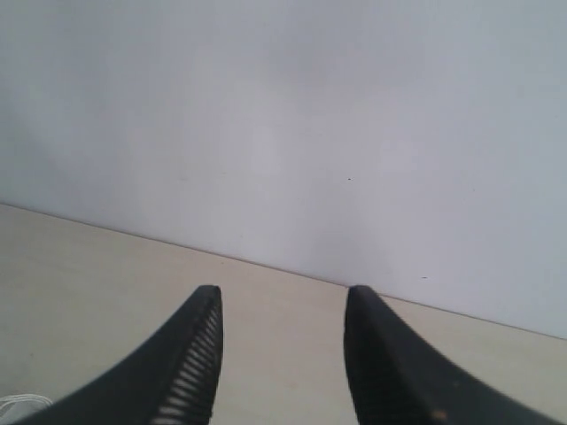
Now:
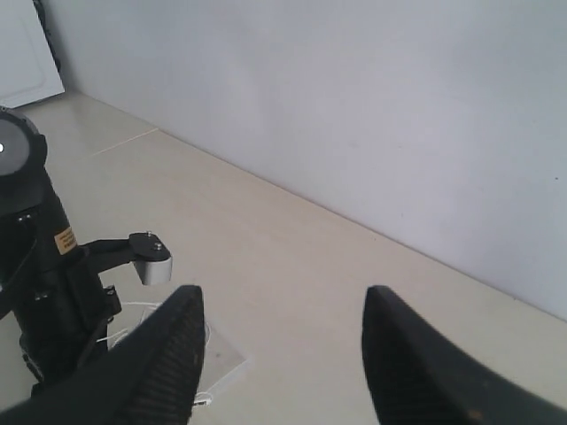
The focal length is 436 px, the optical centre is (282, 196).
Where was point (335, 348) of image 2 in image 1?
hidden
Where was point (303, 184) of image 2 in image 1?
[143, 224]
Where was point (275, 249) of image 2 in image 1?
[122, 298]
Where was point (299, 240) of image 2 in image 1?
[146, 283]
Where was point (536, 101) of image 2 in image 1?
[317, 116]
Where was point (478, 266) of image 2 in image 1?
[314, 265]
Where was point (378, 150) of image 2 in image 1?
[205, 179]
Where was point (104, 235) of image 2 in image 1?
out of view
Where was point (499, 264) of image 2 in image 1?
[328, 259]
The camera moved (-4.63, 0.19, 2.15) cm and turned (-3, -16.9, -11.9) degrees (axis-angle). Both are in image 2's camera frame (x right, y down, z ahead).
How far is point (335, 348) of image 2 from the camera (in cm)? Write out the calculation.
Match in image 1: hidden, so can't triangulate
Depth by eye ≈ 49.2 cm
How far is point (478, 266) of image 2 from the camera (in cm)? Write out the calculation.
Match in image 1: (314, 265)
Lens distortion: small
Without the rotation = (314, 265) rotated by (3, 16.9, 11.9) degrees = (435, 265)
Parallax in x = 435 − 478 = -43 px
Pixels from centre = 435 − 282 = 153 px
Depth = (focal length × move right − pixels from centre × move ahead) ÷ parallax = (436 × (-4.63) − 153 × 2.15) ÷ (-43) = (-2018.68 − 328.95) ÷ (-43) = -2347.63 ÷ (-43) = 54.6 cm
